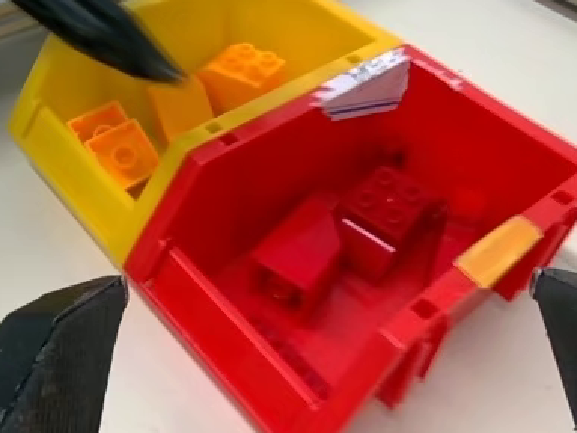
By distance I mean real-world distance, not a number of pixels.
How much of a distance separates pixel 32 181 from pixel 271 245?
148mm

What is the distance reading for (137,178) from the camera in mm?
310

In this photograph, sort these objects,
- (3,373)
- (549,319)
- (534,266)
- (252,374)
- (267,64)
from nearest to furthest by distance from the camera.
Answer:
(3,373) < (549,319) < (252,374) < (534,266) < (267,64)

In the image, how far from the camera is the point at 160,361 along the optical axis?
0.874 ft

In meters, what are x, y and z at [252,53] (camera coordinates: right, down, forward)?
(-0.021, -0.095, 0.354)

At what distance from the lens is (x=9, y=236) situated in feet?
1.007

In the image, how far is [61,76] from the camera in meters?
0.302

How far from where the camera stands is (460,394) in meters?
0.269

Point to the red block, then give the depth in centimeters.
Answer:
[387,213], 28.0 centimeters

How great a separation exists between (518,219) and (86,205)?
0.624 ft

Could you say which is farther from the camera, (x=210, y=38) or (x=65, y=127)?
(x=210, y=38)

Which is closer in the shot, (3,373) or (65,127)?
(3,373)

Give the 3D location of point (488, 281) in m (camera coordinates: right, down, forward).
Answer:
(0.071, 0.023, 0.215)

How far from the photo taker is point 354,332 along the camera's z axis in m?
0.280

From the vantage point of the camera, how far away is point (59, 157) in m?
0.295

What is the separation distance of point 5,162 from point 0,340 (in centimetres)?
30.1

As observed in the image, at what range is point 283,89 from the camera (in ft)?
0.896

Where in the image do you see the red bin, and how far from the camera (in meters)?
[503, 254], 0.224 meters

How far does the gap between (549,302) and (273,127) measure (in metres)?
0.169
